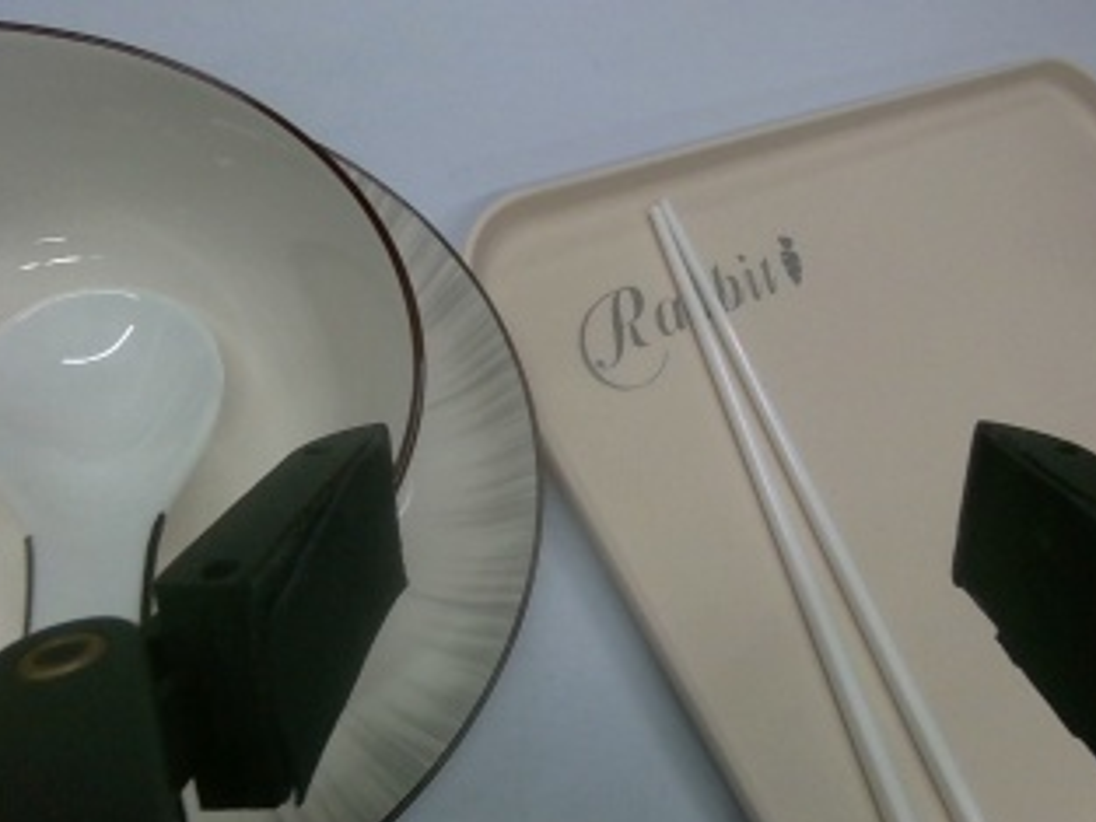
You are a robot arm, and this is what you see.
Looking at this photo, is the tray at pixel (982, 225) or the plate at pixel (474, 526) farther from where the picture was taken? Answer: tray
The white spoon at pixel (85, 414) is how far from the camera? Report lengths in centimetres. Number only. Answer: 17.2
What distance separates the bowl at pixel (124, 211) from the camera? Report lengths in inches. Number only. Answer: 6.2
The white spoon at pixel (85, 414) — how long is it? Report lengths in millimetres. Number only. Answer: 61
